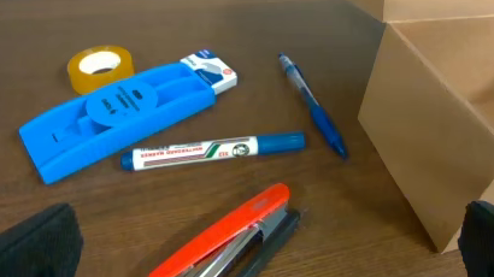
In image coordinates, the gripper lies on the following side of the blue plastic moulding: right.
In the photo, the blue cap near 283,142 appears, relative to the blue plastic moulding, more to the right.
